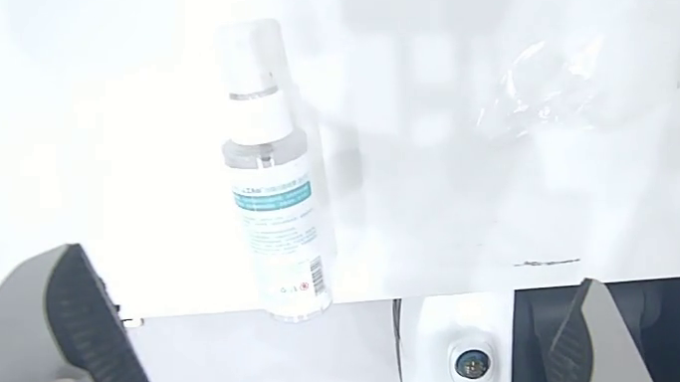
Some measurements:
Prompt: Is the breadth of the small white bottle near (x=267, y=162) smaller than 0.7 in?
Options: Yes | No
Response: No

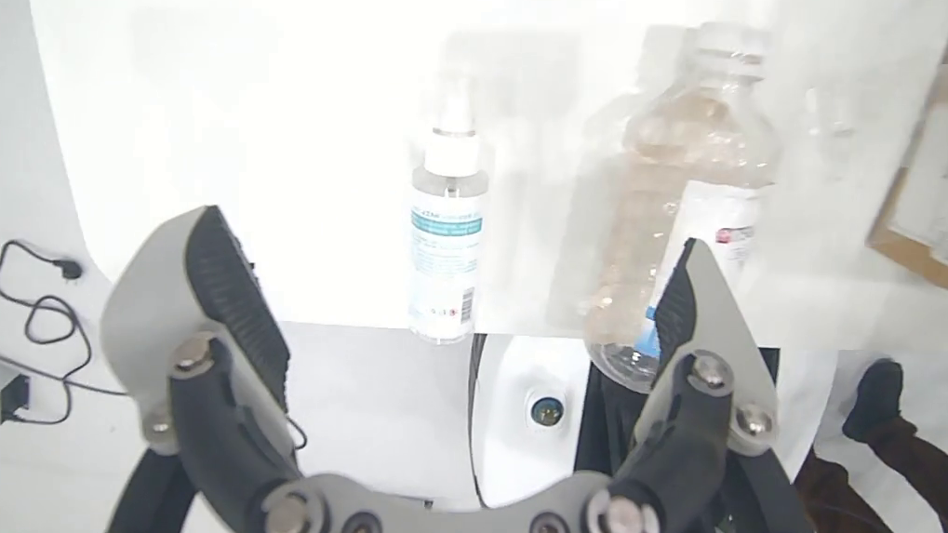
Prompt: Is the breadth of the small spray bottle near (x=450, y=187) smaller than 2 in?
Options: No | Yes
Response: Yes

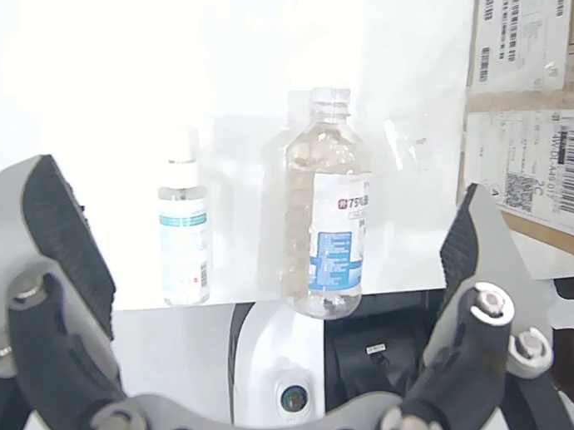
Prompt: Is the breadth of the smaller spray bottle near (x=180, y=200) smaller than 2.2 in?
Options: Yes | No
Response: Yes

